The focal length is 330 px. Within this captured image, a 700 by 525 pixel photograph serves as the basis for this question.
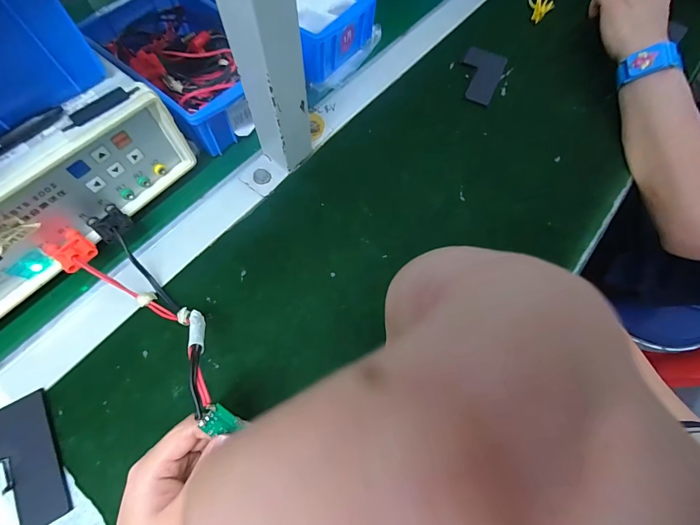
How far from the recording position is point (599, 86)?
42.0cm

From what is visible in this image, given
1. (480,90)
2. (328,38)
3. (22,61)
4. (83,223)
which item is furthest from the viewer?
(480,90)

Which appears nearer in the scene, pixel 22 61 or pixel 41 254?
pixel 22 61

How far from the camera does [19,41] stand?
219mm

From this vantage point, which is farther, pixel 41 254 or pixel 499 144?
pixel 499 144

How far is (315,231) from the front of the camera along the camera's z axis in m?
0.34

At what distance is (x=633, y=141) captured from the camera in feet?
1.24

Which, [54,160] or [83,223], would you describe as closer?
[54,160]

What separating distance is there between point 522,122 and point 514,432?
358 mm

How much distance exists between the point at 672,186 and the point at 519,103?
0.19 metres

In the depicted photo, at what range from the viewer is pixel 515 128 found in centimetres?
40.5

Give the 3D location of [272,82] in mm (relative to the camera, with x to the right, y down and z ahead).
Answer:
(-62, -144, 264)

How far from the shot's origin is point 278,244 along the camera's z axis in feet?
1.10

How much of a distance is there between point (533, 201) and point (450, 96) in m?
0.17

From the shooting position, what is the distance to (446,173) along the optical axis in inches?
14.69

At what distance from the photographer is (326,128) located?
39.1cm

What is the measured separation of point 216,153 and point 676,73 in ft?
1.67

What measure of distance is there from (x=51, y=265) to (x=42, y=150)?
4.23 inches

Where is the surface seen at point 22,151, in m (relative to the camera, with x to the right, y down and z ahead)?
(-0.243, -0.082, 0.245)

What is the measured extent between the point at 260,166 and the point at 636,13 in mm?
464

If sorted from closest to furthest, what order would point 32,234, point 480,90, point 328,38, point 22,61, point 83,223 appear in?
point 22,61, point 32,234, point 83,223, point 328,38, point 480,90

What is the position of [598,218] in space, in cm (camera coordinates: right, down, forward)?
(26.5, -4.7, 35.2)

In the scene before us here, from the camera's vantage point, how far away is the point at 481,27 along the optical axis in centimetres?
46.5
